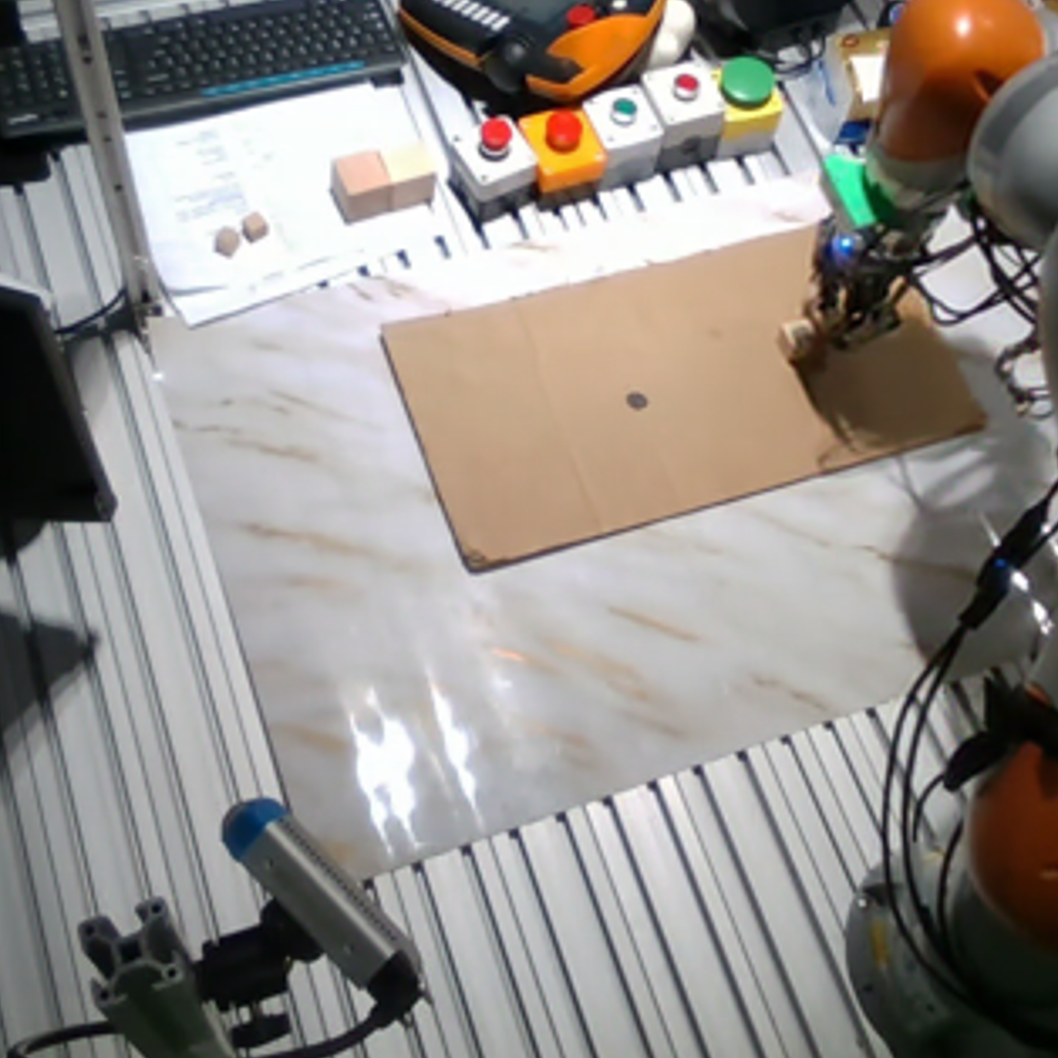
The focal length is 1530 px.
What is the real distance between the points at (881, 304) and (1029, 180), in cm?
43.1
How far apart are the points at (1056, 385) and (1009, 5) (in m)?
0.419
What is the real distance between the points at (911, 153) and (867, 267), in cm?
17.7
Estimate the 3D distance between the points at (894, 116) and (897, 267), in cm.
21.0
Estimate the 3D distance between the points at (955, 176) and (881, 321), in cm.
20.5
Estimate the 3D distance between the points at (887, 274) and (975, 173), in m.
0.338
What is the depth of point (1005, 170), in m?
1.064
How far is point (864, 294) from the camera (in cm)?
148.6
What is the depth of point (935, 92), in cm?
120.6
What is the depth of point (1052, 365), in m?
0.938
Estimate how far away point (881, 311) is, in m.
1.477
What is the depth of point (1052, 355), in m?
0.933
